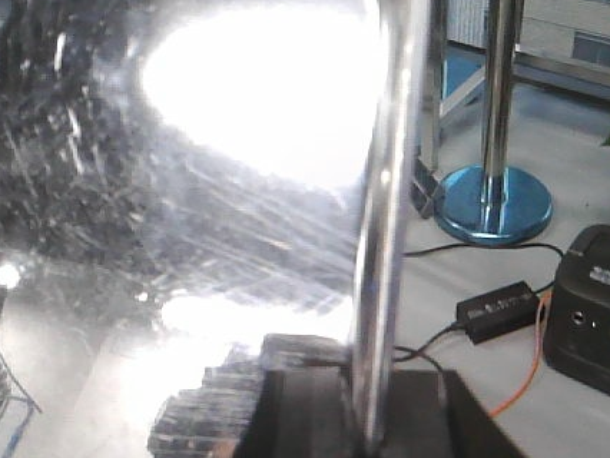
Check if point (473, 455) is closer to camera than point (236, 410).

yep

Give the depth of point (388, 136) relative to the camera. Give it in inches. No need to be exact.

5 in

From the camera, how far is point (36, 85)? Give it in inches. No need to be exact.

8 in

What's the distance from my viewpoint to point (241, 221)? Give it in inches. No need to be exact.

7 in

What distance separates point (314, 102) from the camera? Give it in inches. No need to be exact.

7 in

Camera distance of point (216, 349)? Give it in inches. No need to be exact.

7 in

